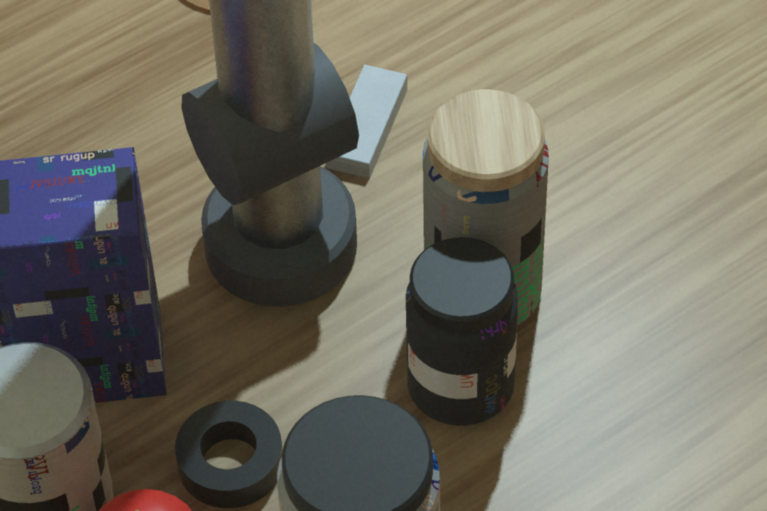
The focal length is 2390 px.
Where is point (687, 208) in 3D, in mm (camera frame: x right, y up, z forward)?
(187, 29, 1465)

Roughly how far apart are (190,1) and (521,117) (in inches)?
13.40

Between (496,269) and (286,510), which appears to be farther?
(496,269)

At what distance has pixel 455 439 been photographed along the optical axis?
53.82 inches

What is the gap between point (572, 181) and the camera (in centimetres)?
148.0

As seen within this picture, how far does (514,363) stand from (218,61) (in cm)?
24.1

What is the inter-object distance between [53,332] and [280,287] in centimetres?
14.8

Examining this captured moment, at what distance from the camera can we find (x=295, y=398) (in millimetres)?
1387

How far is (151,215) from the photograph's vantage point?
4.826 ft

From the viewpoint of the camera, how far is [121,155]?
1.300 metres

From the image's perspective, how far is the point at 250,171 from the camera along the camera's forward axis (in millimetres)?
1324

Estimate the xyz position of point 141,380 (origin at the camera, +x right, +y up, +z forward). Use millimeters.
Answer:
(-139, -72, 1374)

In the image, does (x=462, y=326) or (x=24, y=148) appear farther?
(x=24, y=148)

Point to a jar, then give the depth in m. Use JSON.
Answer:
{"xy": [461, 331], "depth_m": 1.296}

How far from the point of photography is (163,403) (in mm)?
1386

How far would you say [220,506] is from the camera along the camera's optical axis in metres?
1.341

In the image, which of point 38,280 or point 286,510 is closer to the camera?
point 286,510

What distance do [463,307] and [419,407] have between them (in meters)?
0.103
